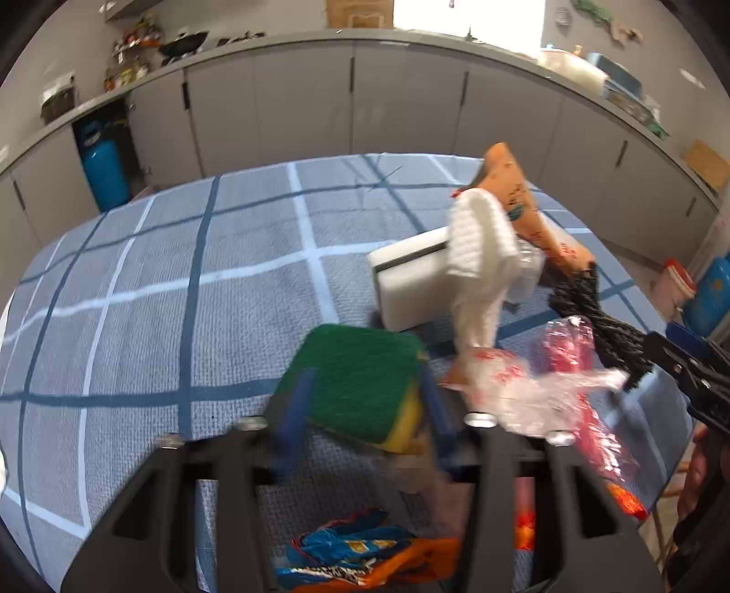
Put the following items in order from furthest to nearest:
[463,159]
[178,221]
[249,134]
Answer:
[249,134], [463,159], [178,221]

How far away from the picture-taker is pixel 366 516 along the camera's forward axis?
3.84 inches

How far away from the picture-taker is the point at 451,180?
1.123ft

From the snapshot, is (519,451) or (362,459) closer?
(519,451)

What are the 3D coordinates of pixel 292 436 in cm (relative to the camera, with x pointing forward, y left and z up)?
(7.2, 2.0, -3.9)

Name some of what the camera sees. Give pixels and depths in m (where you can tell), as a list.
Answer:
- blue checked tablecloth (183,282): 0.206 m
- white cloth (479,254): 0.108 m
- clear plastic bag (516,387)
- pink wrapper (570,351): 0.147 m
- orange paper sleeve (524,205): 0.172 m
- white box (411,282): 0.143 m

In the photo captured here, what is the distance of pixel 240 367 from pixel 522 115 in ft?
4.076

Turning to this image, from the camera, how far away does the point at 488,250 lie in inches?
4.20

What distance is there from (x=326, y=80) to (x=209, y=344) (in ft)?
3.698

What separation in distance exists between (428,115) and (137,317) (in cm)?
113.8

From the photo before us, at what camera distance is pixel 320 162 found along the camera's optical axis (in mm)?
351

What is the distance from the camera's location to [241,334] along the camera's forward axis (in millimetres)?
176

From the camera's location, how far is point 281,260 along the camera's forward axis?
0.728 ft

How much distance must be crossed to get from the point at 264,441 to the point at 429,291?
0.364ft

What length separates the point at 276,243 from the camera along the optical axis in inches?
9.28

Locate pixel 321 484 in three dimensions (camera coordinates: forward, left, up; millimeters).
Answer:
(119, 20, -93)

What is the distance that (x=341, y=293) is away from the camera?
0.657ft

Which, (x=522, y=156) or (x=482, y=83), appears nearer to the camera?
(x=482, y=83)
